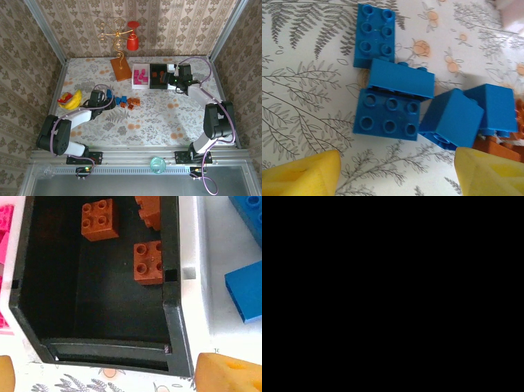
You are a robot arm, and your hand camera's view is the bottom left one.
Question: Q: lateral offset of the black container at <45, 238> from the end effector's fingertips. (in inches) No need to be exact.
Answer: Left 2 in.

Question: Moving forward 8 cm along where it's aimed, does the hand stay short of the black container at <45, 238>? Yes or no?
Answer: Yes.

